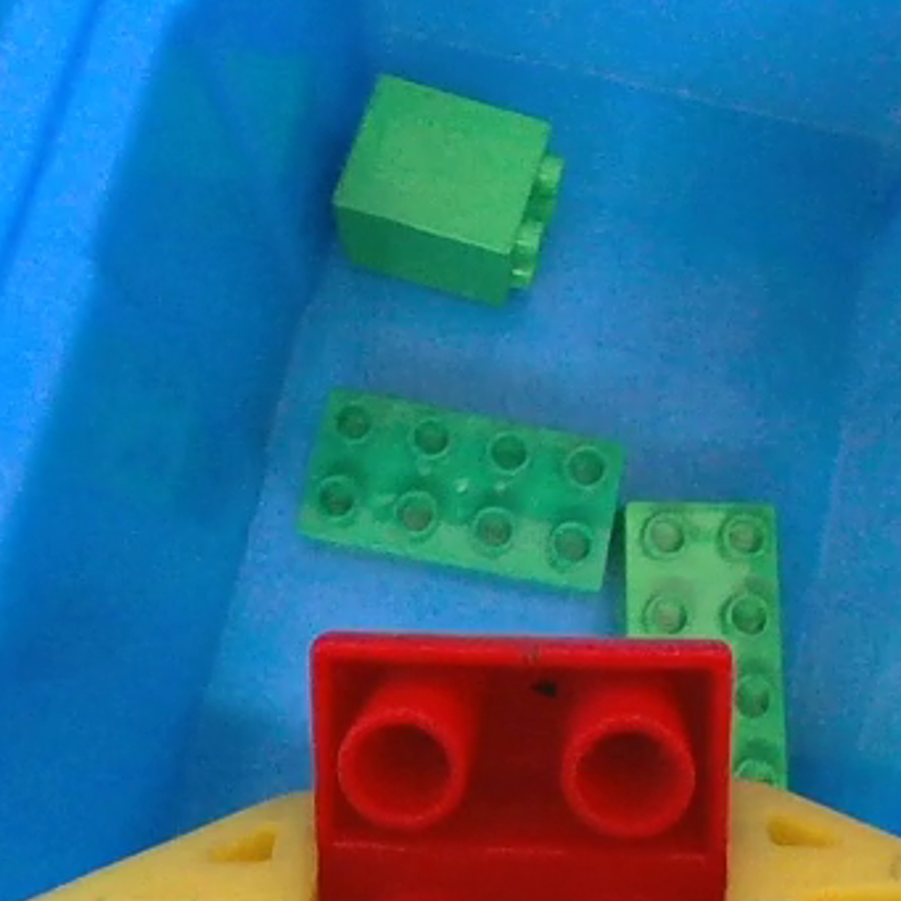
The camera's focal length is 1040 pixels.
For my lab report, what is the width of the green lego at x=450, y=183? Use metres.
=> 0.045 m.
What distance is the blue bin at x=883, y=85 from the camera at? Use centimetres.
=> 23.3 cm.
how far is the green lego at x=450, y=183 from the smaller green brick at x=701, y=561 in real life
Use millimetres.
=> 93 mm.
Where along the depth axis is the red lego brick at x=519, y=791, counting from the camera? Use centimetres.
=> 7.9 cm.
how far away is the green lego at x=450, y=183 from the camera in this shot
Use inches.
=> 8.4 in.
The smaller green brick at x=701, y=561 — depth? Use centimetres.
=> 21.1 cm.
